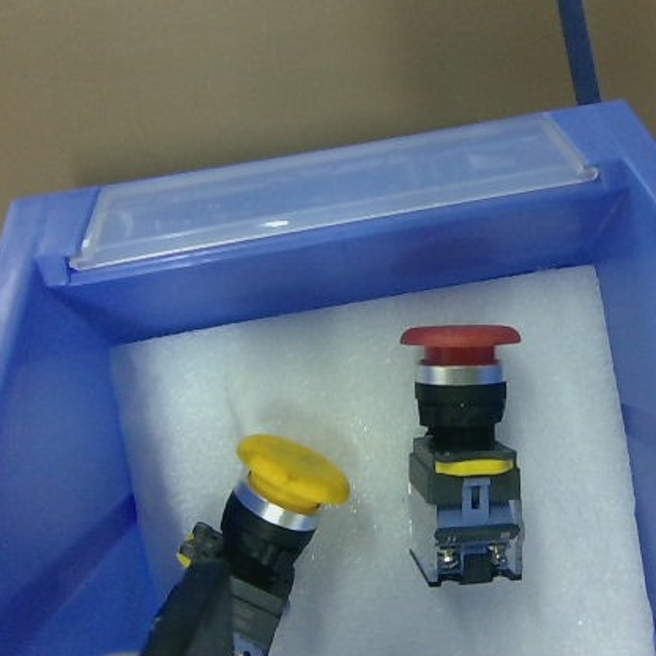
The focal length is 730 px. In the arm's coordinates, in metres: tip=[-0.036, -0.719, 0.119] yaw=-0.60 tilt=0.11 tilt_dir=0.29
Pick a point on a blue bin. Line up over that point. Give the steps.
Blue bin: at (24, 582)
Where the gripper would land: (416, 495)
Error right in the image ≈ -0.099 m
Error up in the image ≈ -0.006 m
Image right, in the arm's axes = (cos(yaw), sin(yaw)) = (cos(-0.60), sin(-0.60)) = (0.825, -0.565)
Image up, in the arm's axes = (-sin(yaw), cos(yaw)) = (0.565, 0.825)
Move = error right · image right + error up · image up = -0.099 · (0.825, -0.565) + (-0.006) · (0.565, 0.825) = (-0.085, 0.051) m
Target = tip + move = (-0.036, -0.719) + (-0.085, 0.051) = (-0.121, -0.668) m
Distance to move = √((-0.085)² + 0.051²) = 0.099 m
Lined up to begin with (within 0.02 m)? 0.099 ≥ 0.02, so no
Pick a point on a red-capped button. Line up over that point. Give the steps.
Red-capped button: at (451, 346)
Where the gripper would land: (416, 495)
Error right in the image ≈ 0.010 m
Error up in the image ≈ 0.047 m
Image right, in the arm's axes = (cos(yaw), sin(yaw)) = (cos(-0.60), sin(-0.60)) = (0.825, -0.565)
Image up, in the arm's axes = (-sin(yaw), cos(yaw)) = (0.565, 0.825)
Move = error right · image right + error up · image up = 0.010 · (0.825, -0.565) + 0.047 · (0.565, 0.825) = (0.035, 0.033) m
Target = tip + move = (-0.036, -0.719) + (0.035, 0.033) = (-0.001, -0.686) m
Distance to move = √(0.035² + 0.033²) = 0.048 m
Lined up to begin with (within 0.02 m)? 0.048 ≥ 0.02, so no
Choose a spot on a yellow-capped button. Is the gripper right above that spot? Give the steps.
Yellow-capped button: at (294, 477)
Where the gripper would land: (416, 495)
Error right in the image ≈ -0.037 m
Error up in the image ≈ 0.008 m
Image right, in the arm's axes = (cos(yaw), sin(yaw)) = (cos(-0.60), sin(-0.60)) = (0.825, -0.565)
Image up, in the arm's axes = (-sin(yaw), cos(yaw)) = (0.565, 0.825)
Move = error right · image right + error up · image up = -0.037 · (0.825, -0.565) + 0.008 · (0.565, 0.825) = (-0.026, 0.028) m
Target = tip + move = (-0.036, -0.719) + (-0.026, 0.028) = (-0.062, -0.691) m
Distance to move = √((-0.026)² + 0.028²) = 0.038 m
Lined up (within 0.02 m)? 0.038 ≥ 0.02, so no
